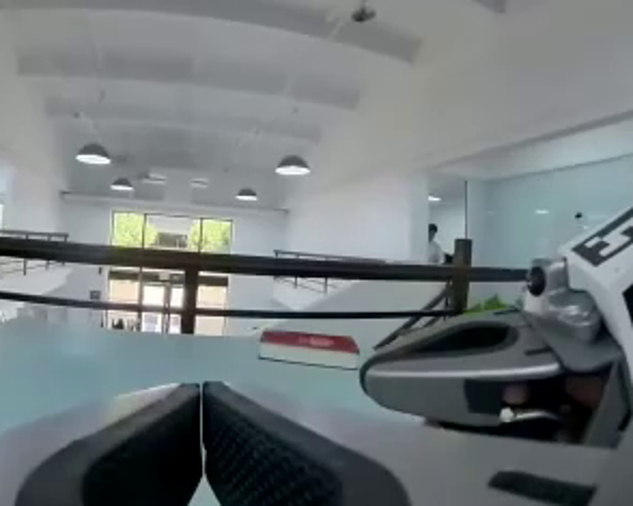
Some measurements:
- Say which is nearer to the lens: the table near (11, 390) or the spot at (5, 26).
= table near (11, 390)
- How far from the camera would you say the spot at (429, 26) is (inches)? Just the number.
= 149.0
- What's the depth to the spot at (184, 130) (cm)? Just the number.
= 543.9
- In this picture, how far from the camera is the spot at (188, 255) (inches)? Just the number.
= 46.8
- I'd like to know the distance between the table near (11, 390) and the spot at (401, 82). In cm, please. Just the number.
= 557.9
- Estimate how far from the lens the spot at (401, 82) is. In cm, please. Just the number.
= 480.1
